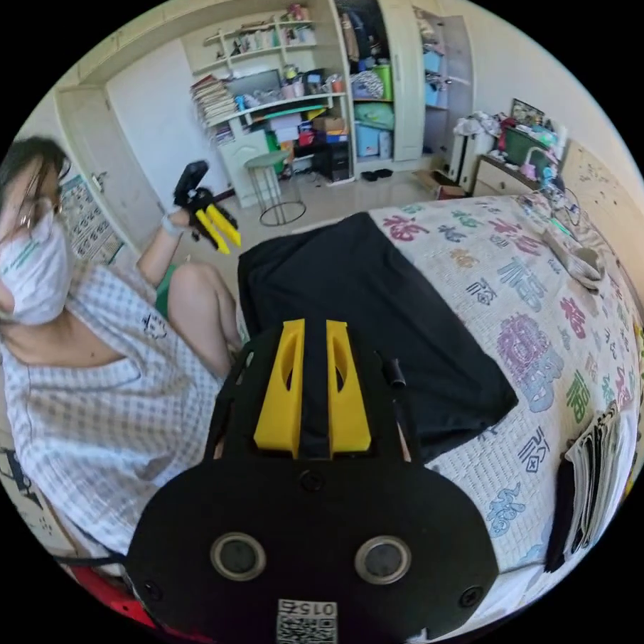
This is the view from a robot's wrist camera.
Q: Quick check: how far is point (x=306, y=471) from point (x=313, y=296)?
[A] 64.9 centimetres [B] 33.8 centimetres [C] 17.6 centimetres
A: [B] 33.8 centimetres
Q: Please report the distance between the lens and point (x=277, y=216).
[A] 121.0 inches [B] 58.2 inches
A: [B] 58.2 inches
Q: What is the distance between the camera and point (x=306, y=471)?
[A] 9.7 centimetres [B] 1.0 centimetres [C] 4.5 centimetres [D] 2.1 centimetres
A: [C] 4.5 centimetres
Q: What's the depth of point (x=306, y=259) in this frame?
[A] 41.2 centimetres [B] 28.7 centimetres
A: [A] 41.2 centimetres
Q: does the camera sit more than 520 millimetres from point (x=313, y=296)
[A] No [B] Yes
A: [A] No
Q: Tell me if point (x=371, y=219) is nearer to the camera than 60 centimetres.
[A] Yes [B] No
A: [A] Yes
